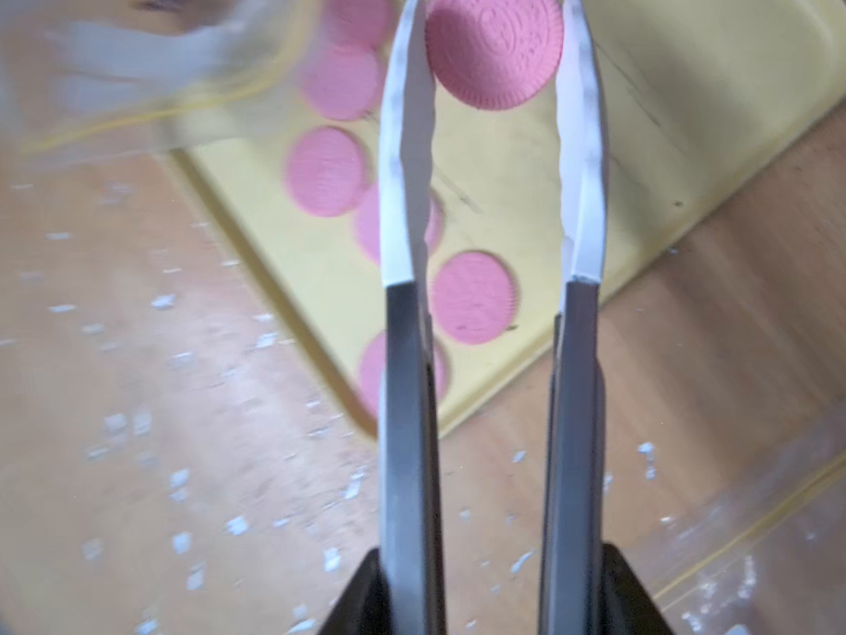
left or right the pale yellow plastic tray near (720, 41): Right.
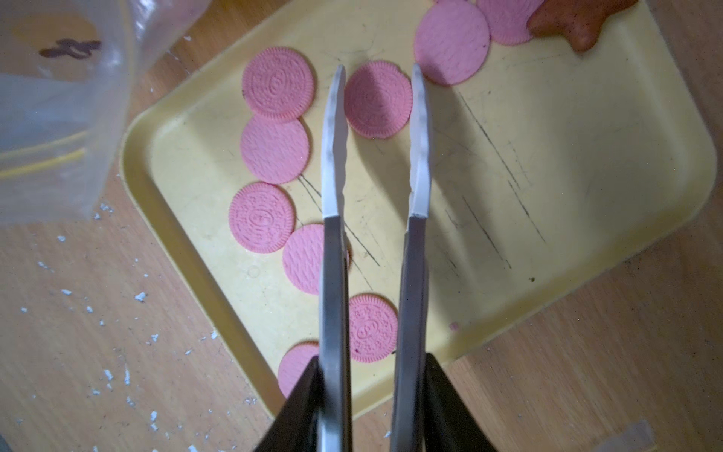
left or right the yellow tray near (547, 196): Right.
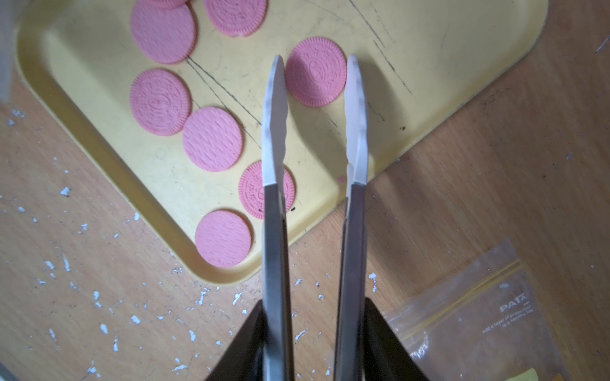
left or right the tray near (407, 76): Right.
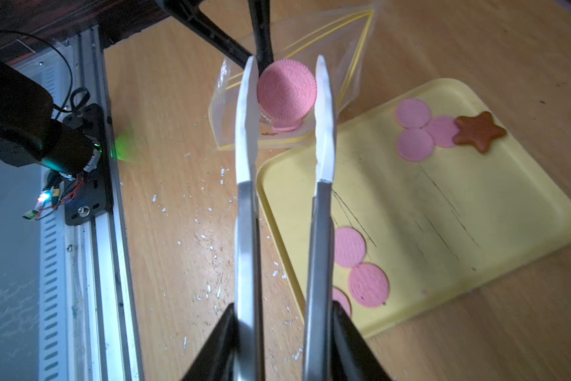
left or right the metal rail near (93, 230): Left.
